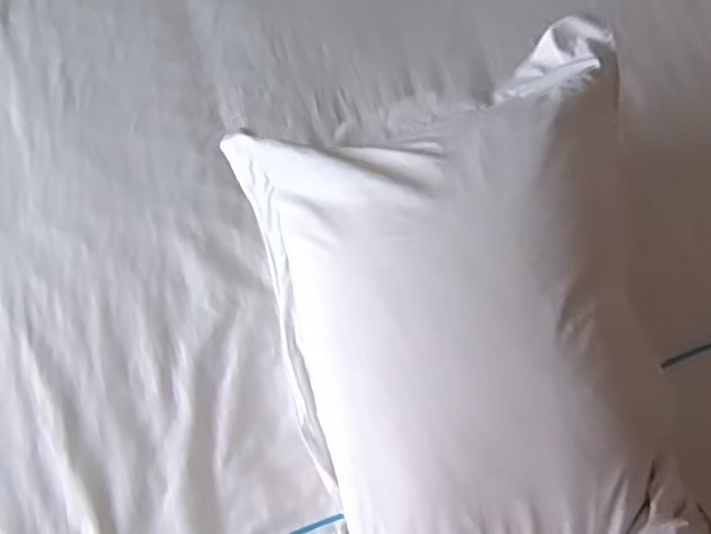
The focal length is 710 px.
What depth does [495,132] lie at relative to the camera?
73.1 centimetres

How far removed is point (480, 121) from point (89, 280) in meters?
0.510

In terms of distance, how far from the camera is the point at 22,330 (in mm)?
875

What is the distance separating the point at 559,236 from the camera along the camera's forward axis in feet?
2.207

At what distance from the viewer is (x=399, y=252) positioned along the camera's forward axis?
0.701 metres

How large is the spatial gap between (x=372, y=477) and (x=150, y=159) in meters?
0.543

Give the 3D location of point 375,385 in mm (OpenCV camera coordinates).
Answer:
(19, 112, 667)

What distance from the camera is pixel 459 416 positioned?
0.614 metres

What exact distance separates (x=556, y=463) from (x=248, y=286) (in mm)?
443

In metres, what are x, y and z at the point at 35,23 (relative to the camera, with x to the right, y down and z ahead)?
(-0.471, -0.358, 1.085)

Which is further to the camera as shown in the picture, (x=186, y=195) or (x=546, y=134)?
(x=186, y=195)

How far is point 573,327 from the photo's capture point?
24.72 inches

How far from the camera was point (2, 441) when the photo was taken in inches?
32.38

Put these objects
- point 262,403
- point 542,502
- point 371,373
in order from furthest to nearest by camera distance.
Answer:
point 262,403 → point 371,373 → point 542,502

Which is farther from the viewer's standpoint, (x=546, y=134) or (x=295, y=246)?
(x=295, y=246)

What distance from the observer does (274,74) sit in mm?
1031

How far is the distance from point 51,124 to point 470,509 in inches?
29.70

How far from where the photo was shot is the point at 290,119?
0.992m

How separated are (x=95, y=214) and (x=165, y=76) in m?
0.231

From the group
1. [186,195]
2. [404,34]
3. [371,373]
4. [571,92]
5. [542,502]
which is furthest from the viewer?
[404,34]

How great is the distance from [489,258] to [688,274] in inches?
14.87

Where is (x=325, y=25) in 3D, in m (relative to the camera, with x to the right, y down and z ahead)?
(-0.043, -0.361, 1.079)
